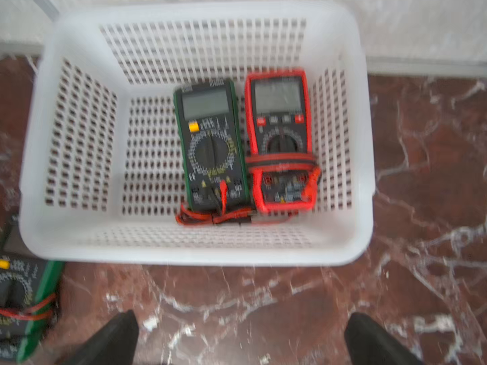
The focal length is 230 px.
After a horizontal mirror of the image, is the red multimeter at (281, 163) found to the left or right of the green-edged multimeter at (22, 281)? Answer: Left.
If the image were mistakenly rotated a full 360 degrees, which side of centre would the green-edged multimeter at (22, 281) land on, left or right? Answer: Left.
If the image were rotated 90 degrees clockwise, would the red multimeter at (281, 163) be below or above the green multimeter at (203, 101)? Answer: Below.
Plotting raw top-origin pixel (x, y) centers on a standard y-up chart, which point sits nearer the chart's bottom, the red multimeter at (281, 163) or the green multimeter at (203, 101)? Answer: The green multimeter.
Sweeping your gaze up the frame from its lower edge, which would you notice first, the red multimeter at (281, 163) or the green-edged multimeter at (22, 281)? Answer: The green-edged multimeter.
